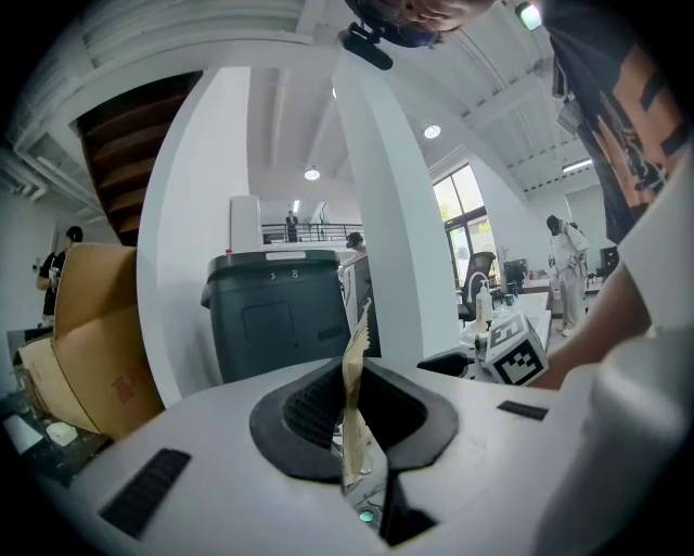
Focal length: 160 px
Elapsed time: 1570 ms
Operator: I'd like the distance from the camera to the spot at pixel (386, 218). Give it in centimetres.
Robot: 53 cm
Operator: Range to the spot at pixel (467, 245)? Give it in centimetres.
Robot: 487 cm
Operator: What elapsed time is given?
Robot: 1570 ms
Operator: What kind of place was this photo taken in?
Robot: A bright, white-walled indoor workspace
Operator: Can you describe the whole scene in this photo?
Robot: A gripper with black fingers holds a thin, pale, wrapped item upright in a bright indoor space with white walls and pillars. Behind it are a large dark bin, an open cardboard box, and a desk area near tall windows. Several people are around, including one close to the camera at the upper right.
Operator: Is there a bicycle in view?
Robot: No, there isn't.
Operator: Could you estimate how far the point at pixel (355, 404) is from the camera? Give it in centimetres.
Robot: 9 cm
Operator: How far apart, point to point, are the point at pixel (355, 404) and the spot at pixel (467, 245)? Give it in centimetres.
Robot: 645 cm
